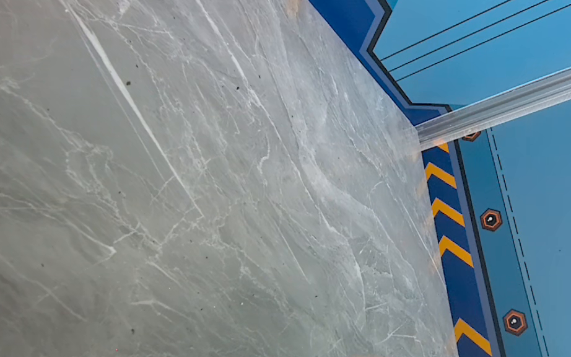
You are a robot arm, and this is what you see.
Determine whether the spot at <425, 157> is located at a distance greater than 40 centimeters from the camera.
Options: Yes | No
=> Yes
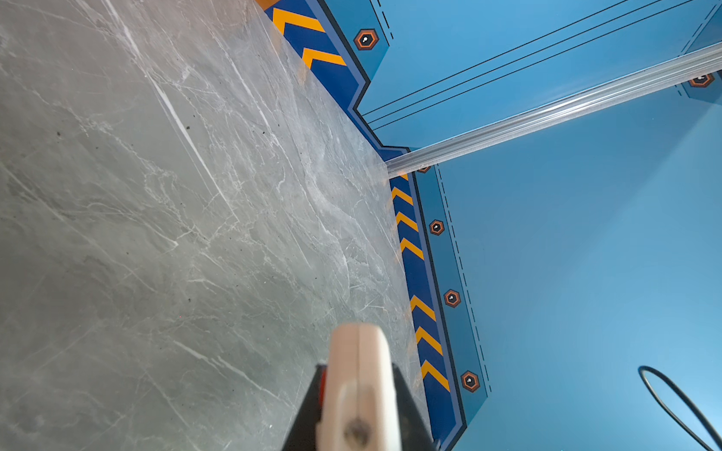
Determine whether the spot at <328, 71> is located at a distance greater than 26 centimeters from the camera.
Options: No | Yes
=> Yes
